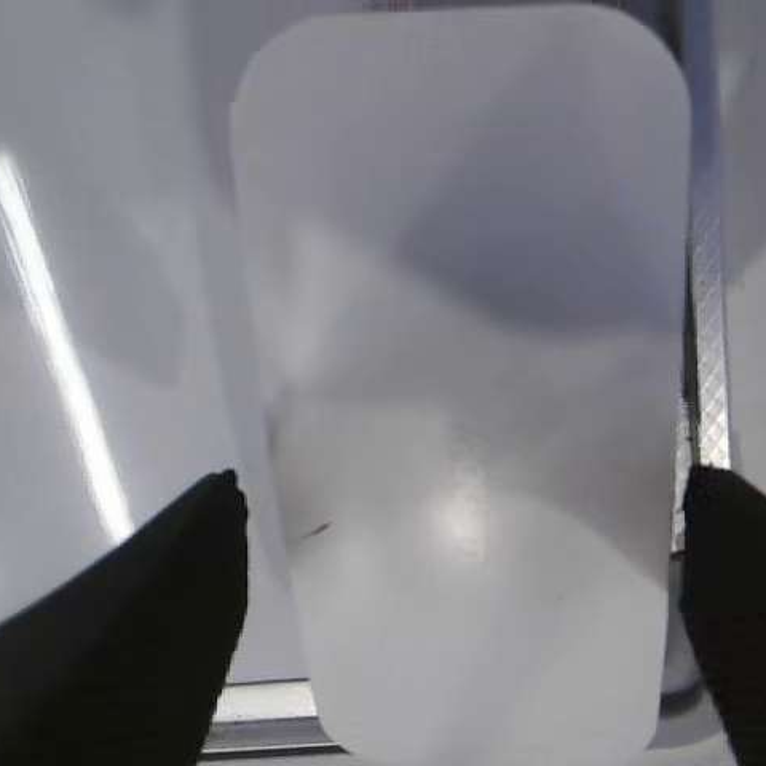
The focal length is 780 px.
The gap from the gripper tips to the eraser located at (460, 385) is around 2.2cm.
